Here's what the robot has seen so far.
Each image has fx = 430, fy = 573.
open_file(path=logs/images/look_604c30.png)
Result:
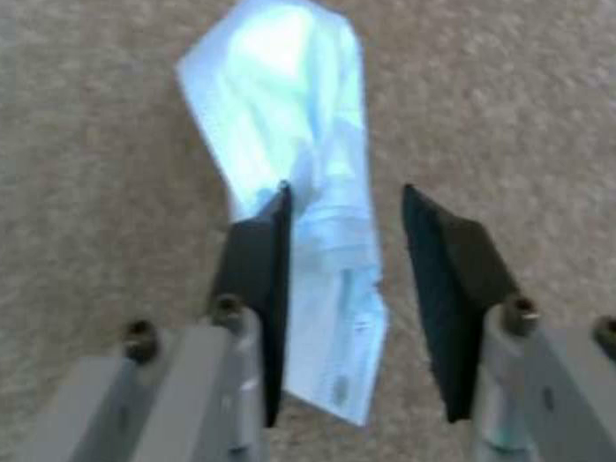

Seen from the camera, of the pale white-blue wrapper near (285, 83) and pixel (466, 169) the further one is pixel (466, 169).
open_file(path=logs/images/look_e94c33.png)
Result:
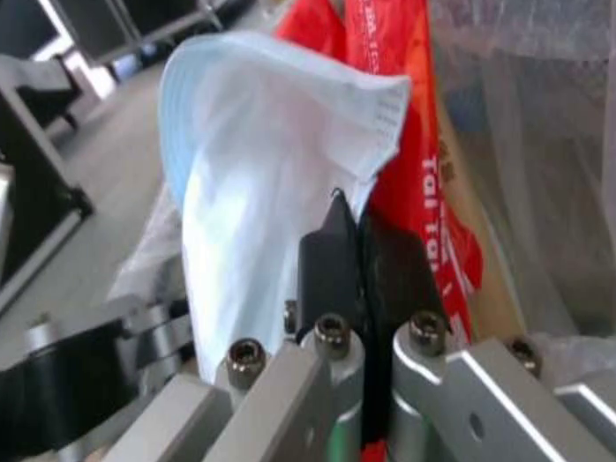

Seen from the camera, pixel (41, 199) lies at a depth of 143.4cm.
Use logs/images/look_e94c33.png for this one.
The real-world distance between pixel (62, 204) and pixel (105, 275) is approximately 42.6cm.
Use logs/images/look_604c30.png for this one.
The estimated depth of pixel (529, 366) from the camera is 7.6cm.
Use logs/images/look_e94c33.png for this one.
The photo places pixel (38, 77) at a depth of 144.2cm.
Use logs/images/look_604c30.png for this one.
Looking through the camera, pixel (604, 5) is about 17.8cm away.
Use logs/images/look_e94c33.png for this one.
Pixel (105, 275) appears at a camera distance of 121.0cm.
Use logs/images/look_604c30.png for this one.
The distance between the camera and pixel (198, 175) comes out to 16.5cm.
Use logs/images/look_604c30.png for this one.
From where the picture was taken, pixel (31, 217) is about 16.2cm away.
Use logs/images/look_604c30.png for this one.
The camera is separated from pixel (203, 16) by 17.8cm.
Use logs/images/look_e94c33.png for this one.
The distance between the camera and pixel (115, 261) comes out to 123.7cm.
